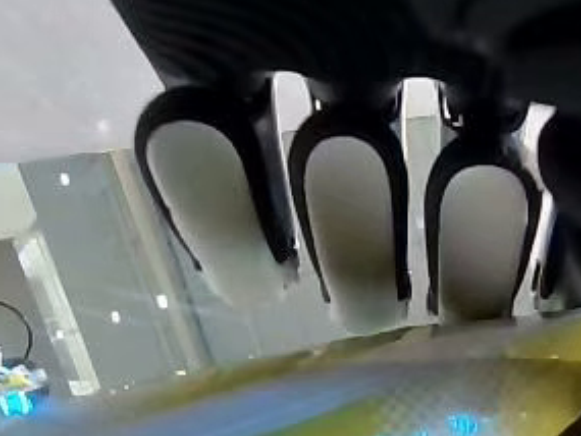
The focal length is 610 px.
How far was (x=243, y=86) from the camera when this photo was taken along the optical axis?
0.099m

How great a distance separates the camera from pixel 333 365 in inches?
3.38

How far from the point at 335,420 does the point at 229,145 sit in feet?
0.146

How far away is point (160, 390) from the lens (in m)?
0.080

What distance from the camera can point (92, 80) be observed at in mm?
550

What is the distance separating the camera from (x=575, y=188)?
0.060 meters

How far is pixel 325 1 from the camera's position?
3.10 inches

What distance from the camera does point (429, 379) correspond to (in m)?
0.086

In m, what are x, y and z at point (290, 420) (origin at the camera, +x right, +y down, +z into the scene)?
(0.000, 0.026, 0.078)

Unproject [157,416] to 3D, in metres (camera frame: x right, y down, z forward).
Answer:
(-0.015, 0.023, 0.075)

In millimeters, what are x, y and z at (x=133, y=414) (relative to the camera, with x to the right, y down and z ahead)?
(-18, 23, 75)

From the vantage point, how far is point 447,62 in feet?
0.274

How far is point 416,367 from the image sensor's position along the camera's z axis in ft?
0.285

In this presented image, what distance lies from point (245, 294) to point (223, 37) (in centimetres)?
5.0
